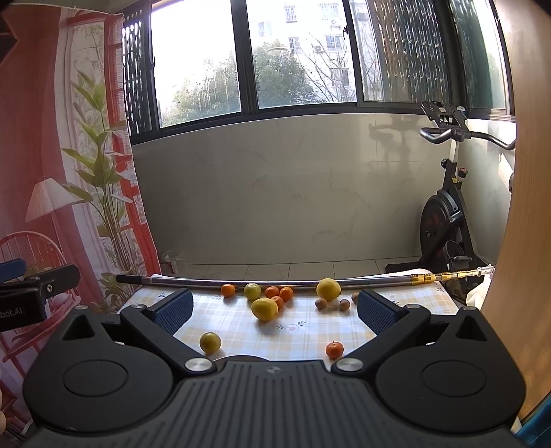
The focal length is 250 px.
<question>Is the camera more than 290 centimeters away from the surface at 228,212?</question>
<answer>no</answer>
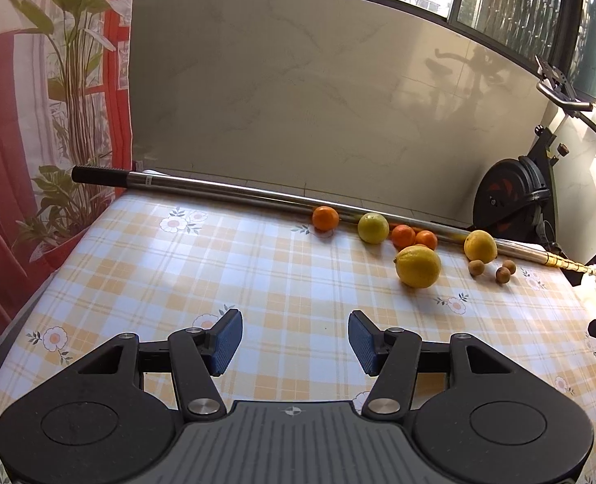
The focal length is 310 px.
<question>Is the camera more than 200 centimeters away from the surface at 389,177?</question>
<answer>no</answer>
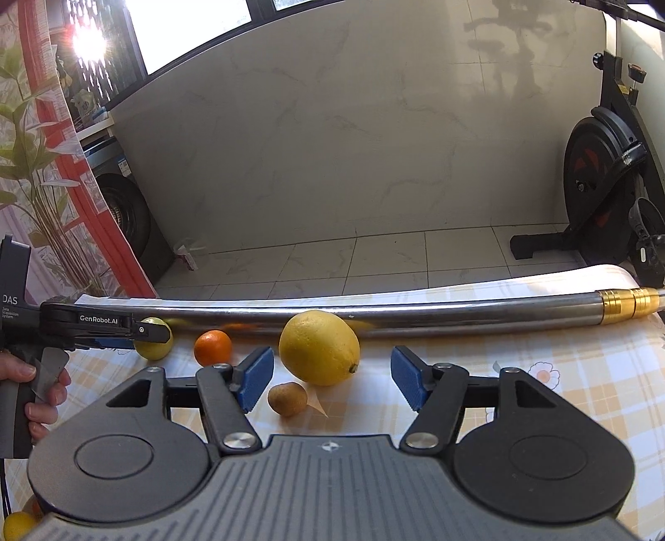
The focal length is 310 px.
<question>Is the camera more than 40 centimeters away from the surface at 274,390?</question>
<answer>no</answer>
